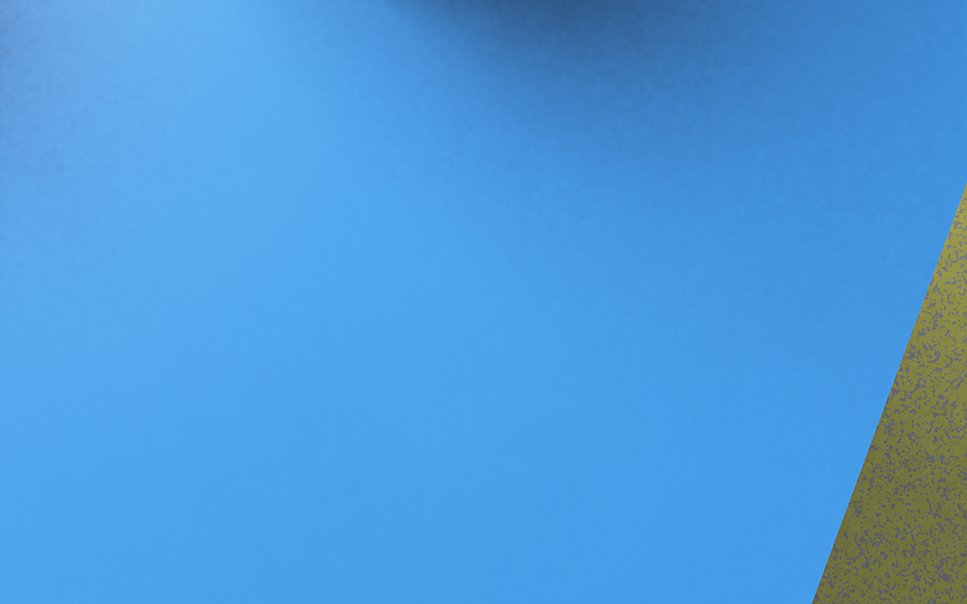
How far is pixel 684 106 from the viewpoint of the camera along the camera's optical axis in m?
0.223

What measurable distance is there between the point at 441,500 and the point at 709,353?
5.5cm

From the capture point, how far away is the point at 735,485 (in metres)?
0.216

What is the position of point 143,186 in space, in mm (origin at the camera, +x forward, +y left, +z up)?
(222, 62, 21)

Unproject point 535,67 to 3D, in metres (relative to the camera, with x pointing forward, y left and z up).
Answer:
(0.223, -0.009, 0.043)

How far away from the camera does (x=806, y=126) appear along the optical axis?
0.728 feet

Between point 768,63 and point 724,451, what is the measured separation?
0.071 metres

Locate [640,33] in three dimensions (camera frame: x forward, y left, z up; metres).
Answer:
(0.224, -0.029, 0.049)

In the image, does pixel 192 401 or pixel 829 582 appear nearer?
pixel 192 401

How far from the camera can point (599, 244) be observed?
220 mm

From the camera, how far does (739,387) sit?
0.217 meters

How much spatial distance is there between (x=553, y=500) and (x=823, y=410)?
51 millimetres

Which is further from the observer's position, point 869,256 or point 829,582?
point 829,582

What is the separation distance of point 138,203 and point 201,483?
0.052 metres

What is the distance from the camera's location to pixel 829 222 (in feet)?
0.723

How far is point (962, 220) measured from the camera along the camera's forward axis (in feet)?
1.751

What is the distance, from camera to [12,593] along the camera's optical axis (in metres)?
0.215

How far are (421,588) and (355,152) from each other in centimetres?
7.9

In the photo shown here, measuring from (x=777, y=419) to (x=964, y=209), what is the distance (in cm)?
36.0

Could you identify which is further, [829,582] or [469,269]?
[829,582]

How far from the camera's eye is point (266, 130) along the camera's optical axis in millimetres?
223
